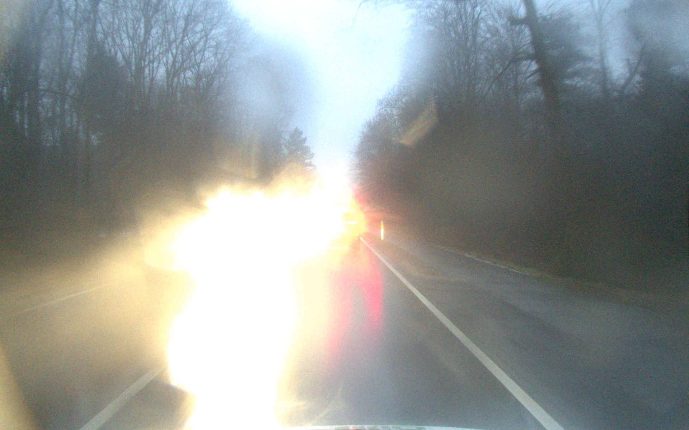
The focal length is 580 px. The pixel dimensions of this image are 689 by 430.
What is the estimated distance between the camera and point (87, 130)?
36355 millimetres

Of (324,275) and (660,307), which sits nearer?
(660,307)

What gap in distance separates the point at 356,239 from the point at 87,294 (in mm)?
11324

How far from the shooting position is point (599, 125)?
2147cm

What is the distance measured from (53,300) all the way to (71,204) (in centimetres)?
2122

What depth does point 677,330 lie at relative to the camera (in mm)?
8094

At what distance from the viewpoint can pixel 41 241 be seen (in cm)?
2073

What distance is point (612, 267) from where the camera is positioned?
71.5 feet

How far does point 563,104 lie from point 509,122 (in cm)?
929

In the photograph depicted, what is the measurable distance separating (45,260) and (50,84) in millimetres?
10294

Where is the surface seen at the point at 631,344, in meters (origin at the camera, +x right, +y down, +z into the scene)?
(3.46, 1.56, 7.12)

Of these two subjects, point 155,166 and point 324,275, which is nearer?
point 324,275

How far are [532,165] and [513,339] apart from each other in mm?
23049

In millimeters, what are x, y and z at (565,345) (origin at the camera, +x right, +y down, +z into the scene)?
(2640, 1570, 7096)

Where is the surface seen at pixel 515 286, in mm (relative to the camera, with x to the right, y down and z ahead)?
(3541, 1532, 12393)

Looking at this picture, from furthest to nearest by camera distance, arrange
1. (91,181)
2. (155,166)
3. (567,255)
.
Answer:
(155,166), (91,181), (567,255)

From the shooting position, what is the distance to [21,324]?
883 centimetres

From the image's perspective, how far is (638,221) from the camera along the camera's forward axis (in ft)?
81.2

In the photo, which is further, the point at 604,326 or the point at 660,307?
the point at 660,307

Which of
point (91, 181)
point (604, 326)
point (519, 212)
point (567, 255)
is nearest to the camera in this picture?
point (604, 326)

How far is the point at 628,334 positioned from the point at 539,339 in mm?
1398

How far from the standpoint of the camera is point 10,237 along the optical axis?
1877cm

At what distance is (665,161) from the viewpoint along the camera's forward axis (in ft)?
59.8
